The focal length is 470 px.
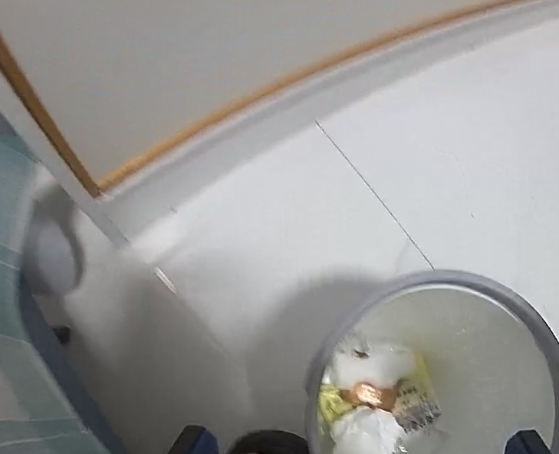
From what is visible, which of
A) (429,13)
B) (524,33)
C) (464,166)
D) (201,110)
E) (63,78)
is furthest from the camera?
(524,33)

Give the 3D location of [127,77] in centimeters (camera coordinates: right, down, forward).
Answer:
(-11.9, -11.8, 34.1)

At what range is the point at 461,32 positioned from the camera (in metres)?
0.577

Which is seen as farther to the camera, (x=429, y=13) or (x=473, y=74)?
(x=473, y=74)

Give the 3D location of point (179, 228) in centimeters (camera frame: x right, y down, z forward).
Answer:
(-11.8, 0.0, 54.7)

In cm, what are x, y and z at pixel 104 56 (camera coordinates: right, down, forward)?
(-12.6, -12.4, 30.5)

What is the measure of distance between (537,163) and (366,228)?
275 millimetres

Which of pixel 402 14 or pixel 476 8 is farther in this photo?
pixel 476 8

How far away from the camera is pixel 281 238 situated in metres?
0.545

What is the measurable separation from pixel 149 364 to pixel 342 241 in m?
0.259

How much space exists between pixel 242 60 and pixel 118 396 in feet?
1.212

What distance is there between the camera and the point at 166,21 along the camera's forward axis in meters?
0.315

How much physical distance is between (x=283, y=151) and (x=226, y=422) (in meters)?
0.324

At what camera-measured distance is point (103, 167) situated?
0.414 m

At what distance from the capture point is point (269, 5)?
36.5 centimetres

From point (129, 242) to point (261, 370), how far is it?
0.214 m

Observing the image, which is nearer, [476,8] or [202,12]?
[202,12]

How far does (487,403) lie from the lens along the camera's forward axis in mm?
385

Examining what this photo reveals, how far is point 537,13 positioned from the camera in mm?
642

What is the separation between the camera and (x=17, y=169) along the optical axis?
0.323 meters

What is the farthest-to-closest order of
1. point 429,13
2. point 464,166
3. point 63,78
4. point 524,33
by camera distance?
point 524,33
point 464,166
point 429,13
point 63,78

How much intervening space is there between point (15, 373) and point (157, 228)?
31.9 centimetres

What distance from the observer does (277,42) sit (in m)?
0.415
